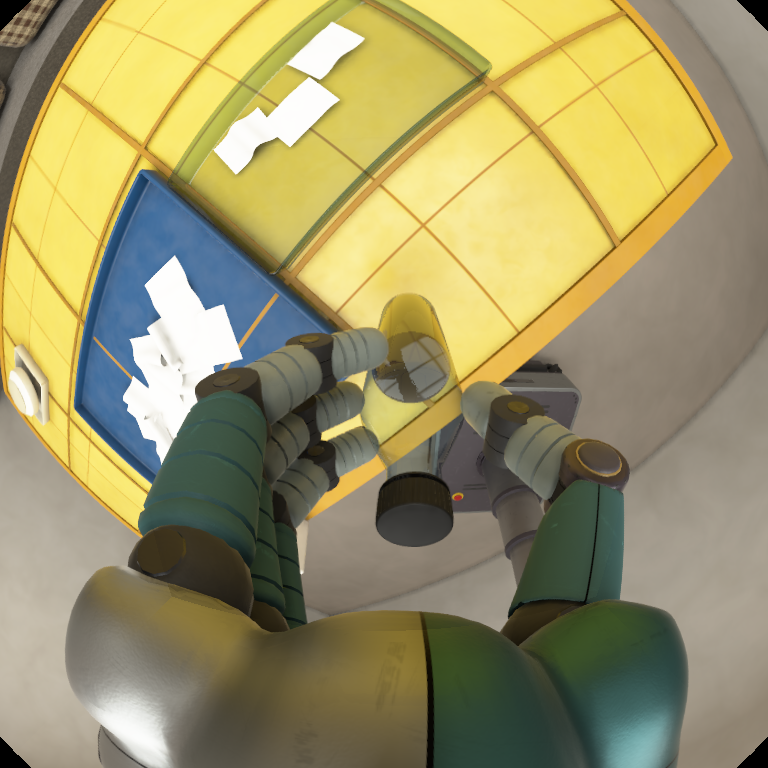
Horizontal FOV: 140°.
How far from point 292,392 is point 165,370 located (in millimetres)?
480

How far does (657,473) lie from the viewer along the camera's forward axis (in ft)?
4.332

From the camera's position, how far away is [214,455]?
75 millimetres

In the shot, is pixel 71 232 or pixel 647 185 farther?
pixel 71 232

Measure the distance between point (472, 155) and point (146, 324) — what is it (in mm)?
570

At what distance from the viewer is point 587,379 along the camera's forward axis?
48.59 inches

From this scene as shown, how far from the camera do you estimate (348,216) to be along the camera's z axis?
1.158 ft

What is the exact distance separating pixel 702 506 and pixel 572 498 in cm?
192.0

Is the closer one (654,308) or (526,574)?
(526,574)

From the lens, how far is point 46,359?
495 millimetres

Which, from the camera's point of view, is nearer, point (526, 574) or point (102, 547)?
point (526, 574)

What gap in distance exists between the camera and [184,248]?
1.225 feet

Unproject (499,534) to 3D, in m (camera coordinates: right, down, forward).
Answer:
(0.747, 0.973, 1.780)

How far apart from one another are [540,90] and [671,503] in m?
1.954

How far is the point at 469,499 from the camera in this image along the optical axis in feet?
4.023

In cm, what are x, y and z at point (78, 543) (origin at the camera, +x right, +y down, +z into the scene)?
(-234.4, 122.4, 135.8)

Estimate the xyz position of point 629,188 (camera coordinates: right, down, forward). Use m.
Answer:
(0.355, -0.283, 0.292)

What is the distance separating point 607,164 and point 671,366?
149.5cm

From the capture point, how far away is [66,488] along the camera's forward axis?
59.63 inches

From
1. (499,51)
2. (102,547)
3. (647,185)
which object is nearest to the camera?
(499,51)

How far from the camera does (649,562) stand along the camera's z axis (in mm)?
1036

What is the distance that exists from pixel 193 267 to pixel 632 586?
2099 mm

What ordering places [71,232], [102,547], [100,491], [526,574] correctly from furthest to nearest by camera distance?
[102,547], [100,491], [71,232], [526,574]
